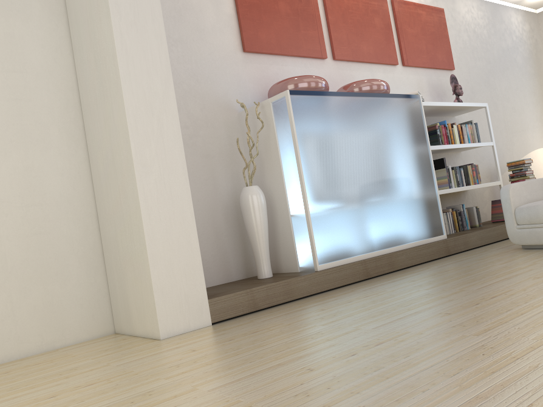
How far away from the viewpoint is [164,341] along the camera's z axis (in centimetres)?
315

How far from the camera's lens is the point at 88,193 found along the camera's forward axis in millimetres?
3784

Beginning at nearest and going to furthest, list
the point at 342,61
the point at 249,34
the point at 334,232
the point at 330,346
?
1. the point at 330,346
2. the point at 334,232
3. the point at 249,34
4. the point at 342,61

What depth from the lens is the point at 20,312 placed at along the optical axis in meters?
3.43

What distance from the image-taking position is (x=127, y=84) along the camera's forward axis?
3.28 meters

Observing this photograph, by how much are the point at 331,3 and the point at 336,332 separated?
12.9 feet

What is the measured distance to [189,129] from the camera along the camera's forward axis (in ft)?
14.2

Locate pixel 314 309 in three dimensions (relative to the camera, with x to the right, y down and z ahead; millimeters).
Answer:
(270, 659, 3341)

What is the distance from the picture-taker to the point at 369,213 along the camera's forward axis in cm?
446

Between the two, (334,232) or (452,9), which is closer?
(334,232)

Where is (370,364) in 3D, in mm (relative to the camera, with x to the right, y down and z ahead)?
(361, 586, 1954)

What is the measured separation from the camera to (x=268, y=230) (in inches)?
176

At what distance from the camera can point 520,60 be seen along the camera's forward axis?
785cm

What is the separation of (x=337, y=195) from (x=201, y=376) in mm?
2343

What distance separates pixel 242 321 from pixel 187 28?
2474 millimetres

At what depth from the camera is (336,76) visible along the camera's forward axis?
17.8 ft

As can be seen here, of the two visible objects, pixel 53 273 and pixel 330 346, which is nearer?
pixel 330 346

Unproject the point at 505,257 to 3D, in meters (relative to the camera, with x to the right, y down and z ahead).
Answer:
(1.86, 0.43, 4.25)

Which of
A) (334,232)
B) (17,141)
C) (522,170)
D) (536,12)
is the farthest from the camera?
(536,12)

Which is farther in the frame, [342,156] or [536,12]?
[536,12]

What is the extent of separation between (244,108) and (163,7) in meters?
1.05

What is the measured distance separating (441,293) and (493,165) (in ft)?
14.5

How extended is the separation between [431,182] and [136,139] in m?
2.91
